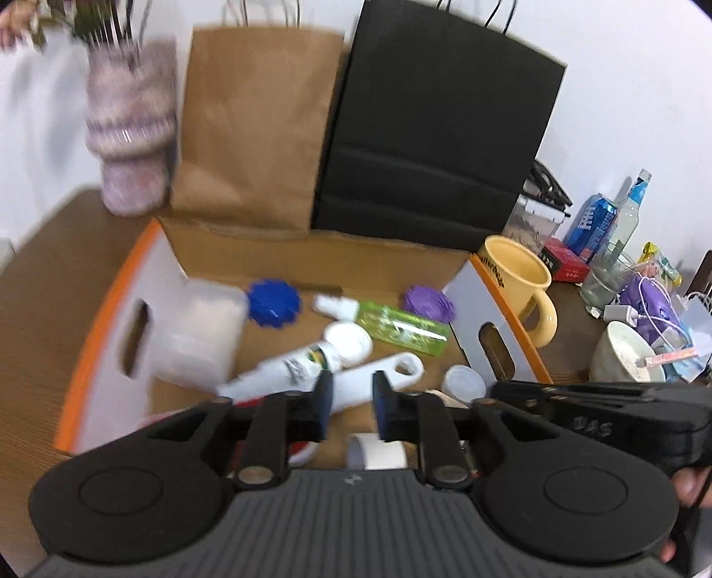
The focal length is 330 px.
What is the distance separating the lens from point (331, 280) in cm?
34.4

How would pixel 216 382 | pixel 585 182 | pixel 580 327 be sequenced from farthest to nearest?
pixel 585 182 → pixel 580 327 → pixel 216 382

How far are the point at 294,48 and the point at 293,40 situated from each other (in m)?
0.01

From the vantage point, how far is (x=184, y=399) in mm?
220

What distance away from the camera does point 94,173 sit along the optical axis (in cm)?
42.7

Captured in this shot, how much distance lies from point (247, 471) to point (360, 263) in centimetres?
28.5

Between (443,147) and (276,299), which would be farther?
(443,147)

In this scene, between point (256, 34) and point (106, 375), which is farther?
point (256, 34)

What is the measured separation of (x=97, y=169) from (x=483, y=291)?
630 mm

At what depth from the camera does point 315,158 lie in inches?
15.15

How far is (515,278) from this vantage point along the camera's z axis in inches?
13.02

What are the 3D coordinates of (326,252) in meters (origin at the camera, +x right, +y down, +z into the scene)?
(-0.027, -0.042, 0.321)

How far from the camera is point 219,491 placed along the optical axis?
0.167 feet

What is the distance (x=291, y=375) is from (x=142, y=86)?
0.37m

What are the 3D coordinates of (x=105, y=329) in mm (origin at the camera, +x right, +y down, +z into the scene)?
(-161, 21, 171)

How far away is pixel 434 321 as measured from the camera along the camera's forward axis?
31.0 centimetres

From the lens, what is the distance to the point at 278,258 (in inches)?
12.50

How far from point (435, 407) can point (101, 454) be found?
0.09 m

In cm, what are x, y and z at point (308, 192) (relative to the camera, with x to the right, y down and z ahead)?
(-5.8, -13.3, 40.7)

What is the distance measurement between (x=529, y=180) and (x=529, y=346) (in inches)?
10.54

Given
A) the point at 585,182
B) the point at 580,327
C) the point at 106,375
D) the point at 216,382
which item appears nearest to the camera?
the point at 106,375

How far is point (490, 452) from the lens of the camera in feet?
0.24
